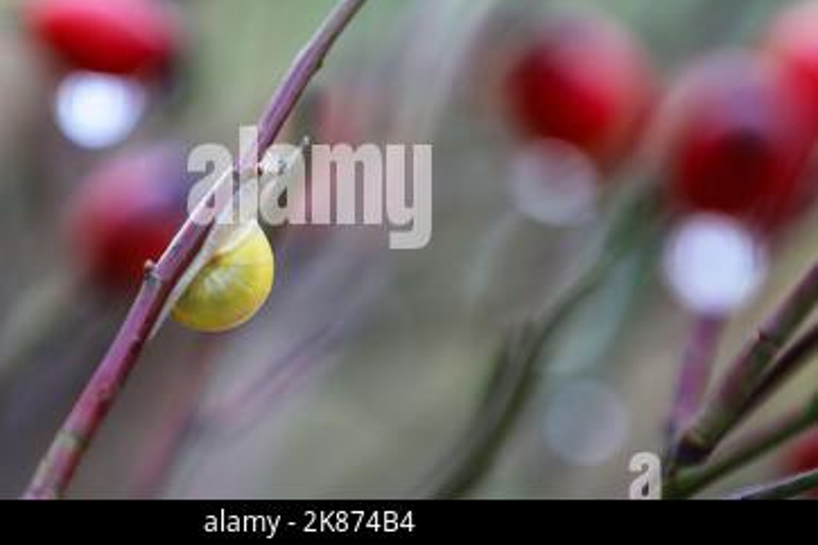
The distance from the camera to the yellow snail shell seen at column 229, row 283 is 10 inches.
